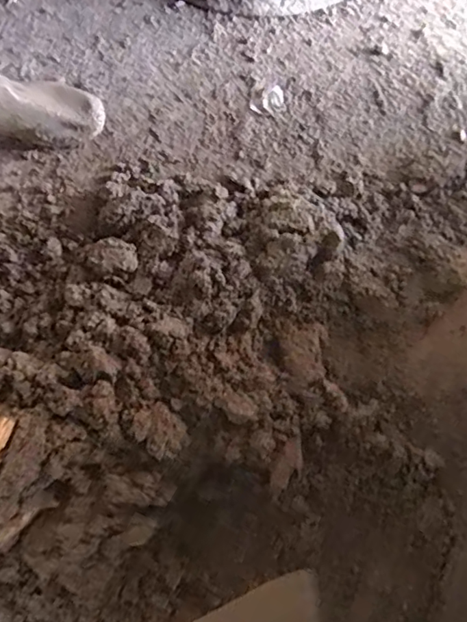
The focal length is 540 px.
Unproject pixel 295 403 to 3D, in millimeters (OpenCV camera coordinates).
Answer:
(84, 126, 737)

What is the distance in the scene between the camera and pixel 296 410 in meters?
0.734

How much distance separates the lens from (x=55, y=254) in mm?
818

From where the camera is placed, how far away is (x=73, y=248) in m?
0.823

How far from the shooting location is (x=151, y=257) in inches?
30.29

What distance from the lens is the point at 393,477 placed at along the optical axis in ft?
2.503

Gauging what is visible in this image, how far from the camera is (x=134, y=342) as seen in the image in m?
0.680

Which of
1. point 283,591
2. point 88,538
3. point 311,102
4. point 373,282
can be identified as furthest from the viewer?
point 311,102

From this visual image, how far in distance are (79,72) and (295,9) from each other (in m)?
0.385

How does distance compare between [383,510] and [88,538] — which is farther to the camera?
[383,510]

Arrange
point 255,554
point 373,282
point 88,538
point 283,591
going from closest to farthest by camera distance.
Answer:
1. point 283,591
2. point 88,538
3. point 255,554
4. point 373,282

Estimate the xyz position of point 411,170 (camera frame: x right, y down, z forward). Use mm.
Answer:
(287, -226, 874)

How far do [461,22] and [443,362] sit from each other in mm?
619

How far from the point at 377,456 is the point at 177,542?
0.301 metres

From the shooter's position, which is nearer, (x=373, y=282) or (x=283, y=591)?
(x=283, y=591)

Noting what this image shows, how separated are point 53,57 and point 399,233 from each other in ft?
2.088

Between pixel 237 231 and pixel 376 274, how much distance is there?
229 mm

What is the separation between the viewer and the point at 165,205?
0.821 m

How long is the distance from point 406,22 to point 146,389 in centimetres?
78.8

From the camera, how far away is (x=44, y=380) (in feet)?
2.133

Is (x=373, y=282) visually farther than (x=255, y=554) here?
Yes

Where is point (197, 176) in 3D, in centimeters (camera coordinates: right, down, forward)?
(-5.7, -21.2, 86.4)

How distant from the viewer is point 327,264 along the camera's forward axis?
0.800 metres
